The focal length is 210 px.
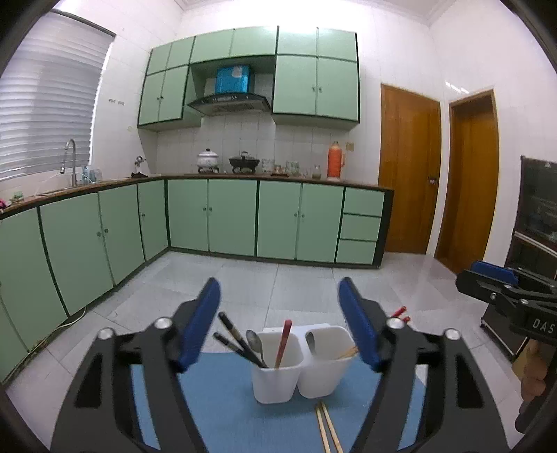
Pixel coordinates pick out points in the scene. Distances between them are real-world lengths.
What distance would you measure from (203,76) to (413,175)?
9.106ft

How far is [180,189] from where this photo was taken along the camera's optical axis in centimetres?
187.3

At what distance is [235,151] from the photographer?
2264 mm

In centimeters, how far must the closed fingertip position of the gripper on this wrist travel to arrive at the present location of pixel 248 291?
143.7

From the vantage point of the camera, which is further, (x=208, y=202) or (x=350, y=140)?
(x=350, y=140)

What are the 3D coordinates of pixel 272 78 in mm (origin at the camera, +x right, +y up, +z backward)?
(-86, 1712, -2000)

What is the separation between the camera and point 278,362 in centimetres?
21.4

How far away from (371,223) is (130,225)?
204.0 cm

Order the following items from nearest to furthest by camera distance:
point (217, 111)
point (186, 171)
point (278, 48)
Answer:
point (278, 48) < point (217, 111) < point (186, 171)

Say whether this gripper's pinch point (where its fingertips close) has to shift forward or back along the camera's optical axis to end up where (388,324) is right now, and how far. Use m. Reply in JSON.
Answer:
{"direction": "back", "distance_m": 0.051}

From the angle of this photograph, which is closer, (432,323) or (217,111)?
(432,323)

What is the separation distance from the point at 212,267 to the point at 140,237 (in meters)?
0.70

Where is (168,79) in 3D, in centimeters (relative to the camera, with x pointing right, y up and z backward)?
(-120.1, 160.0, -165.3)

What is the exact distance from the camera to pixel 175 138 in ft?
7.45

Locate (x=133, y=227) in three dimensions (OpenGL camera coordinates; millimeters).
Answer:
(-1178, 10, -1432)

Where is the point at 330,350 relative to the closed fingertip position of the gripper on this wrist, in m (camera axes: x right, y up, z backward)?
(0.081, -0.162, -0.170)

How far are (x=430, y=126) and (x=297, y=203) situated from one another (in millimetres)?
2019

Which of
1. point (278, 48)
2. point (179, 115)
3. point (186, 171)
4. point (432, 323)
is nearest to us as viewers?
point (432, 323)

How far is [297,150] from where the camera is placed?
2.21 meters

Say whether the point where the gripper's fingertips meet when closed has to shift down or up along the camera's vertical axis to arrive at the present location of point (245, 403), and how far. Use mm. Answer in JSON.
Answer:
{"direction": "down", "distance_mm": 250}

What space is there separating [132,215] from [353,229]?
1.88m

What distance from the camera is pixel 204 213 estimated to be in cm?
191.9

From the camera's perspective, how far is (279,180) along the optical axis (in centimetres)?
177.2

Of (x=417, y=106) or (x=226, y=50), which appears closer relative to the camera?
(x=226, y=50)

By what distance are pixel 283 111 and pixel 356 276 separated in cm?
160.1

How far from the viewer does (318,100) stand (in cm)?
163.5

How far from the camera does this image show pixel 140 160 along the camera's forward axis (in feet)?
6.17
